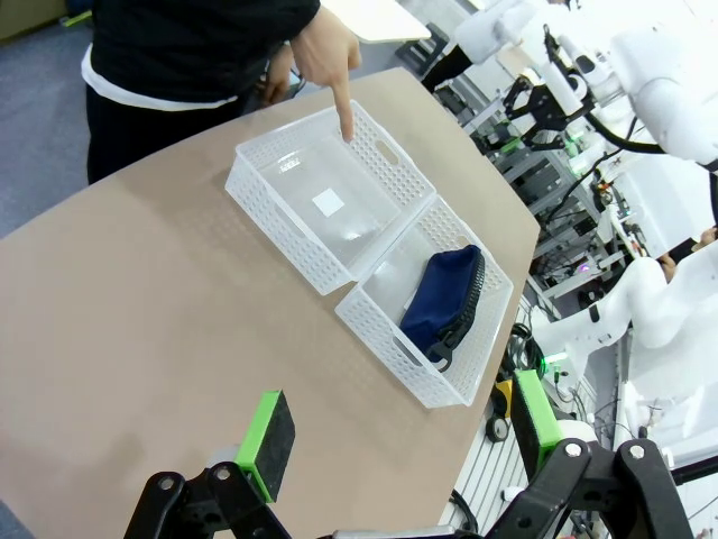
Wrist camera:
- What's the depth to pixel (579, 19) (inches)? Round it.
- Approx. 99 in
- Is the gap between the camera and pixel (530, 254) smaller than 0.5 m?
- No
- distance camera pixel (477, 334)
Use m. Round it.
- Approx. 0.62 m
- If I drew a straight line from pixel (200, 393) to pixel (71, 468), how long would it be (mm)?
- Approx. 154 mm
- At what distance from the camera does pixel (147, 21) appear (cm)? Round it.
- Approx. 40 cm
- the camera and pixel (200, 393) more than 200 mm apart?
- Yes
